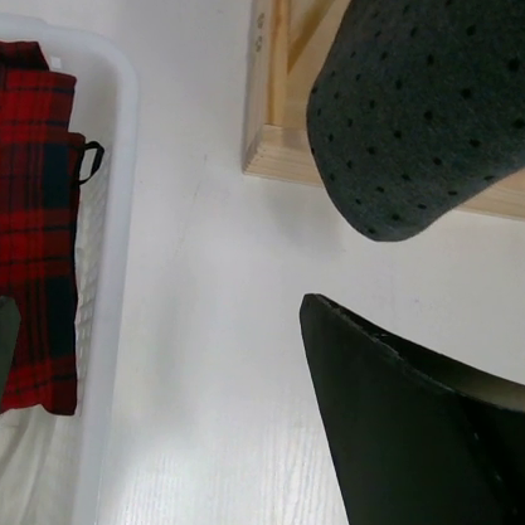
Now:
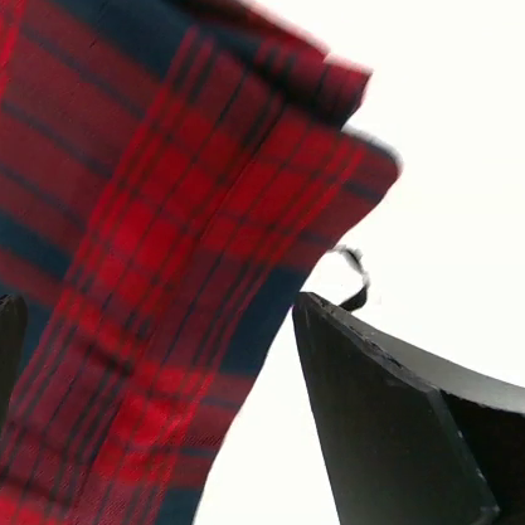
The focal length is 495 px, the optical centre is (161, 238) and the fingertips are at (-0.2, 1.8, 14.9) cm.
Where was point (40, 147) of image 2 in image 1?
out of view
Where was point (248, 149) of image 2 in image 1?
[0, 89]
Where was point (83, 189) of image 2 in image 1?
out of view
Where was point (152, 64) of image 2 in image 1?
out of view
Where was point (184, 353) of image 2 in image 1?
[19, 204]
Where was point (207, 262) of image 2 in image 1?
[8, 152]
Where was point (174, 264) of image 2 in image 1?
out of view
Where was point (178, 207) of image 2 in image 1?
out of view
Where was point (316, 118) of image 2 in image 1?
[23, 68]
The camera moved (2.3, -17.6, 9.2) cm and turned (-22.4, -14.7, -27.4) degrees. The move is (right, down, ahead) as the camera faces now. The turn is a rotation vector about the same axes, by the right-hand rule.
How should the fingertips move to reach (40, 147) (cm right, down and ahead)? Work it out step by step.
Match in image 1: out of view, so can't triangulate
Depth ≈ 15.5 cm
Right of the camera = (x − centre x) × depth ÷ focal length = (40 − 161) × 15.5 ÷ 495 = -3.8 cm
Down from the camera = (y − centre y) × depth ÷ focal length = (147 − 238) × 15.5 ÷ 495 = -2.8 cm
Offset = (right, down, depth) − fingertips = (-3.8, -2.8, 15.5) − (-0.2, 1.8, 14.9) = (-3.6, -4.6, 0.6) cm
Would closing now pinch that exact spot? no
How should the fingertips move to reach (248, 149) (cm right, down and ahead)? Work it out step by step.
Match in image 1: (0, 89)
Lens distortion: small
Corrected for the turn = (0, 89) rotated by (22.4, 14.7, 27.4) degrees = (263, -192)
Disparity in y = -192 − 149 = -341 px
Pixels from centre = -192 − 238 = -430 px
Depth = (focal length × move down − pixels from centre × move ahead) ÷ disparity = (495 × (-17.6) − (-430) × 9.2) ÷ (-341) = (-8712 − (-3956)) ÷ (-341) = -4756 ÷ (-341) = 13.9 cm
Right of the camera = (x − centre x) × depth ÷ focal length = (248 − 161) × 13.9 ÷ 495 = 2.4 cm
Down from the camera = (y − centre y) × depth ÷ focal length = (149 − 238) × 13.9 ÷ 495 = -2.5 cm
Offset = (right, down, depth) − fingertips = (2.4, -2.5, 13.9) − (-0.2, 1.8, 14.9) = (2.6, -4.3, -1.0) cm
Would closing now pinch that exact spot? no
